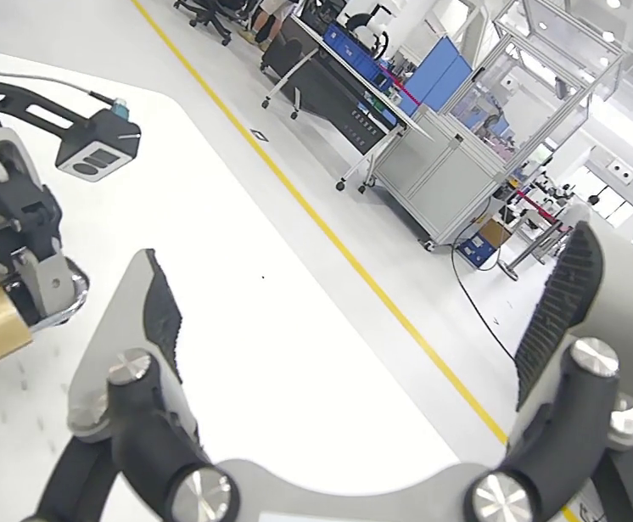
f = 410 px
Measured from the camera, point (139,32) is 291.4 cm away.
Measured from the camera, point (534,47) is 304.2 cm away.
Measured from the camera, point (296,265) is 60.4 cm away.
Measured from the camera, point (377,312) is 217.9 cm away.
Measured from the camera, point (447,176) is 319.8 cm away.
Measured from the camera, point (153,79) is 254.5 cm away.
